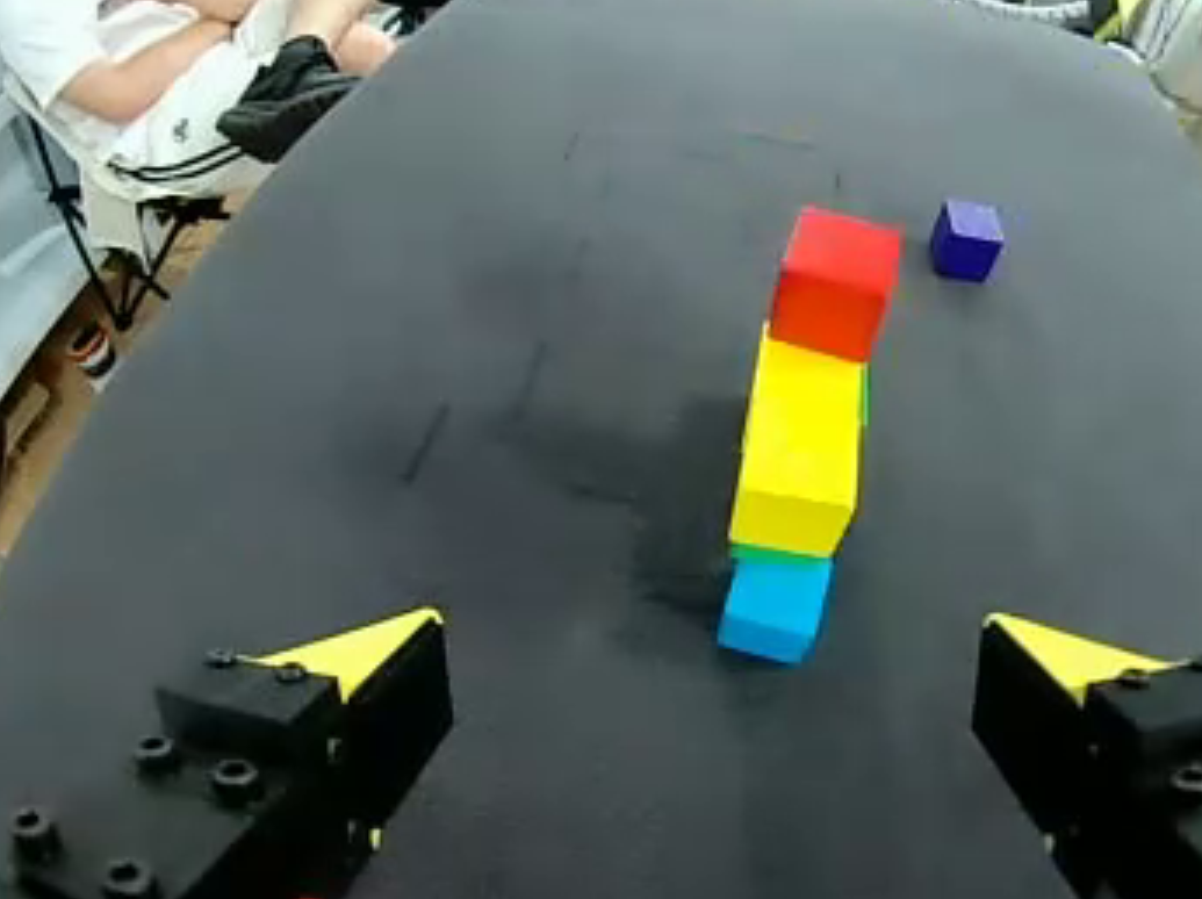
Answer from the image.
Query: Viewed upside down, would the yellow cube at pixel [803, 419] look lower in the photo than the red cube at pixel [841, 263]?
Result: no
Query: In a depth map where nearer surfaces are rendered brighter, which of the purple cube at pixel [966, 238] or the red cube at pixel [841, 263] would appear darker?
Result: the purple cube
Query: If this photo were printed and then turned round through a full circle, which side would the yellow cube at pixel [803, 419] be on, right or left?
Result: right
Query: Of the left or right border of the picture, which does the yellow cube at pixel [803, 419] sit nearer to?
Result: right
